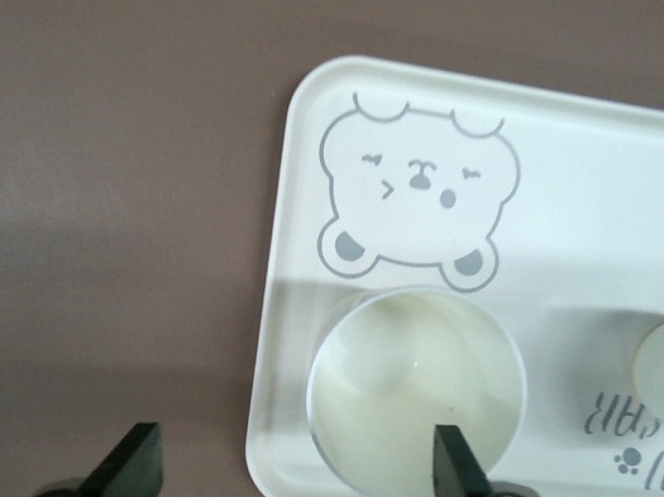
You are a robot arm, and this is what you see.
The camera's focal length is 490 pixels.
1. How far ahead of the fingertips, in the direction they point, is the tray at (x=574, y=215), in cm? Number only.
9.7
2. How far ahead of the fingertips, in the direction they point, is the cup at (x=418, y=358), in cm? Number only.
8.0
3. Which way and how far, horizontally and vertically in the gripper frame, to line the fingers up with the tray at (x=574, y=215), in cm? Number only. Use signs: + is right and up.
[+13.9, +8.2]
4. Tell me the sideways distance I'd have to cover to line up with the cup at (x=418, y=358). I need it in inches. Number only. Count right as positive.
+2.2
